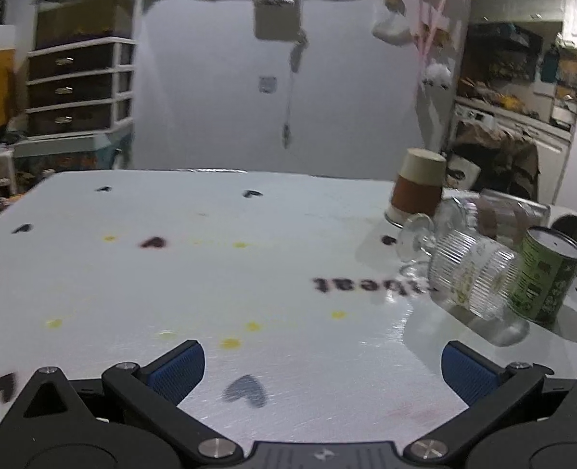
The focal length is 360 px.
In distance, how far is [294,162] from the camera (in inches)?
48.48

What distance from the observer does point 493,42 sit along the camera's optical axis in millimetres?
2504

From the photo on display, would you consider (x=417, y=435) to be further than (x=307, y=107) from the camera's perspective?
No

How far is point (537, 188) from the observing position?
4.067 feet

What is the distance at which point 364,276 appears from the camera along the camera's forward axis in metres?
0.36

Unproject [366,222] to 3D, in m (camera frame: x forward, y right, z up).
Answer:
(0.479, 0.106, 0.016)

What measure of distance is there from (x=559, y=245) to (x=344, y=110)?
0.97 metres

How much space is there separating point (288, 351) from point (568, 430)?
0.747 feet

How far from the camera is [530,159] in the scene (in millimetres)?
1180

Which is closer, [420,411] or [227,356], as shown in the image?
[420,411]

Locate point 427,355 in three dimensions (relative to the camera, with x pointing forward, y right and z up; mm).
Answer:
(263, 111, -97)

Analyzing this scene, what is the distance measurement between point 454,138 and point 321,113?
49.9 cm

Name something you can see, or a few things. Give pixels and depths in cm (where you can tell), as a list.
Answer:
- white table (179, 265): 35.4 cm
- ribbed glass jar (473, 274)
- brown paper cup (417, 188): 45.3 cm
- green can (546, 277): 28.3 cm

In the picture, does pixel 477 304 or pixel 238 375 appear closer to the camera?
pixel 238 375

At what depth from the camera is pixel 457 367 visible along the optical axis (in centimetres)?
11.5

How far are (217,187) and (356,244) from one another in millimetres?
254

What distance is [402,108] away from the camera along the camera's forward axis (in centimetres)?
115.2

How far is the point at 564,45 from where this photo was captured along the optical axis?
1.49 meters
